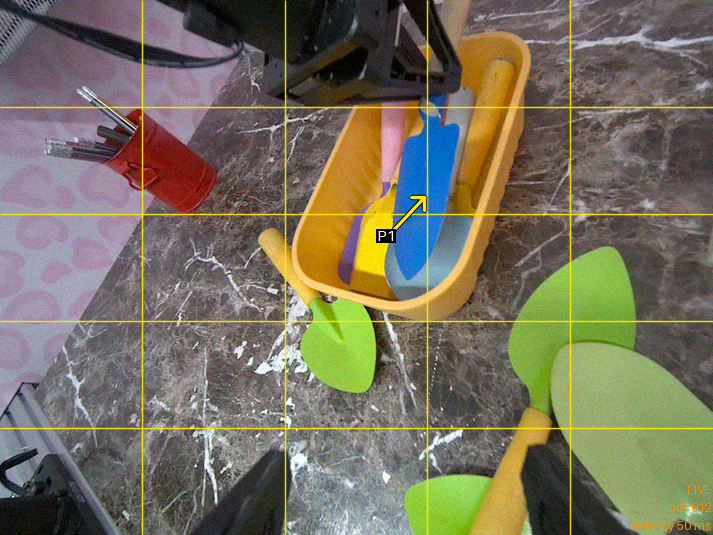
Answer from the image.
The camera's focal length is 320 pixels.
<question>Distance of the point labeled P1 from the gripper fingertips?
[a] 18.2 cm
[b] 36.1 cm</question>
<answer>a</answer>
